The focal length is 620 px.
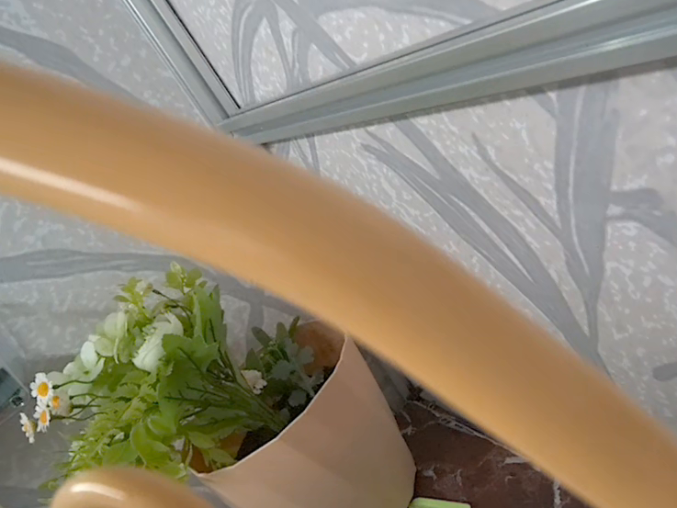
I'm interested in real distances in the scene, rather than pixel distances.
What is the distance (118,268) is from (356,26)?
0.401 meters

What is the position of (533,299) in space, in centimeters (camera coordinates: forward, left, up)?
(49.5, -16.4, -3.6)

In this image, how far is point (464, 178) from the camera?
1.534 ft

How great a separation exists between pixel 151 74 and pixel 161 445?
1.234 feet

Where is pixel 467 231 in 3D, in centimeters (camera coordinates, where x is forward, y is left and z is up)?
(51.2, -11.1, 1.7)

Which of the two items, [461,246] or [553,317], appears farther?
[461,246]

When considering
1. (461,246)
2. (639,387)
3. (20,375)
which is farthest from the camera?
(20,375)

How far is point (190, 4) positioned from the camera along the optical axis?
0.662 metres

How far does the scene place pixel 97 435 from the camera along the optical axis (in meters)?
0.589

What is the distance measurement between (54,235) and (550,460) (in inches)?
28.20

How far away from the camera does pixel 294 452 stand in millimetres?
569

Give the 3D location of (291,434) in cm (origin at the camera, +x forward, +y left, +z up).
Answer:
(56.4, 3.7, -15.1)

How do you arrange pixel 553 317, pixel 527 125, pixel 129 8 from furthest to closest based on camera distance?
pixel 129 8, pixel 553 317, pixel 527 125

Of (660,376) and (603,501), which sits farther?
(660,376)

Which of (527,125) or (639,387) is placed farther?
(639,387)

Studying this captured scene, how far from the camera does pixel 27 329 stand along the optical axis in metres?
0.699

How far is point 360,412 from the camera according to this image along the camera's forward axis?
0.614 m

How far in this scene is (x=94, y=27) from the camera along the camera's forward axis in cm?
69.9

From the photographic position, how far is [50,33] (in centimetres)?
68.5

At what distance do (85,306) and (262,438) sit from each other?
0.779ft

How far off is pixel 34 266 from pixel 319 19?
39.6 cm

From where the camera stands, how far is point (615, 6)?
0.247 meters

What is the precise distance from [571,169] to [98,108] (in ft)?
1.174
